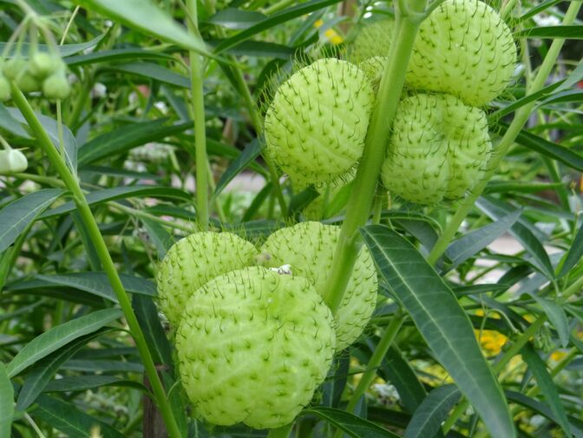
Prompt: How wide does the spiky seed pod at x=254, y=347 measure? A rough figure will do. Don't use digits.
Response: Two inches

Prompt: Estimate the camera's range to the spiky seed pod at x=254, y=347. A rough figure will do. Don't use digits.
Response: Seventeen inches

Prompt: Camera-to-narrow green leaf at x=120, y=195 range? A rough figure will do. Don't use digits.
Response: Twenty-three inches

